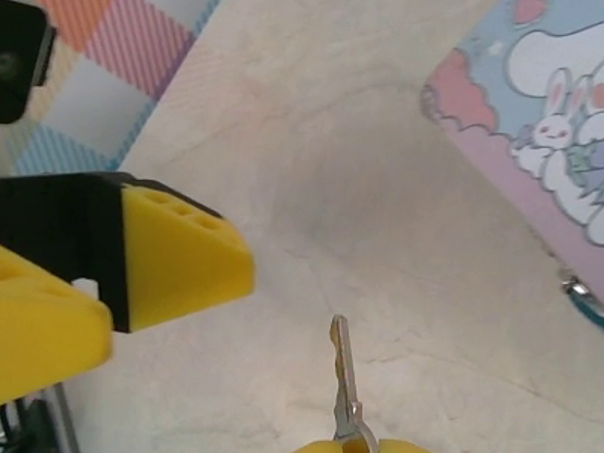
1. Check which of the spot at 304,47 and the spot at 488,390 is farther from the camera. Format: JSON
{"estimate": "spot at 304,47"}
2. Report the depth value at the spot at 147,184. Use meters. Format: JSON
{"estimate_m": 0.247}
3. Of the spot at 11,409 and the spot at 11,360, which lies nearer to the camera? Format: JSON
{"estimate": "spot at 11,360"}
4. What depth would a depth sensor at the camera report for the spot at 139,287 in meters? Format: JSON
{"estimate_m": 0.234}
5. How far away does the spot at 212,275 sit from the point where this was shot in meters? Format: JSON
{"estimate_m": 0.220}
6. How much is the distance from the spot at 147,184 to the spot at 488,390 in meters? Format: JSON
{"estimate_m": 0.162}
7. The spot at 11,360 to the spot at 11,409, how far in meters? Format: JSON
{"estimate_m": 0.504}
